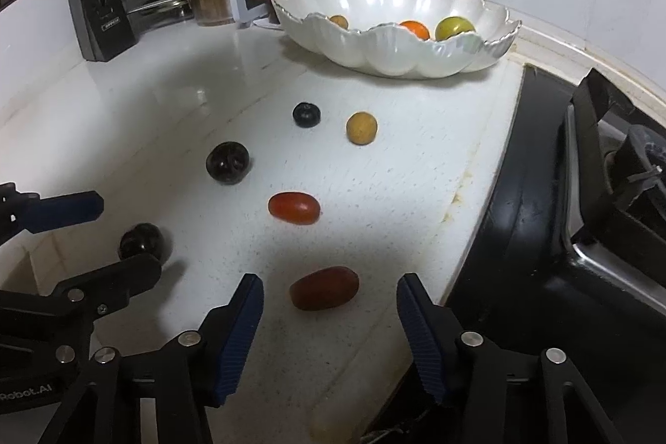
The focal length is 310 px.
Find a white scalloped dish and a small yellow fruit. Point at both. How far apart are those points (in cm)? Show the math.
White scalloped dish: pixel (375, 46), depth ≈ 22.0 cm
Small yellow fruit: pixel (362, 126), depth ≈ 20.4 cm
Difference in the image plane ≈ 7.3 cm
Depth difference = 22.0 - 20.4 = 1.6 cm
Total distance = √(difference in the image plane² + depth difference²) = √(7.3² + 1.6²) = 7.5 cm
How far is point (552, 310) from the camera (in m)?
0.122
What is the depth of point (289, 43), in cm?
35.8
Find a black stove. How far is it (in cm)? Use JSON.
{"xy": [565, 271], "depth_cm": 13.6}
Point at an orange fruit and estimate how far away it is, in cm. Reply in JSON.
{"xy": [419, 28], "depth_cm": 25.4}
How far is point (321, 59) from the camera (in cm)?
31.6
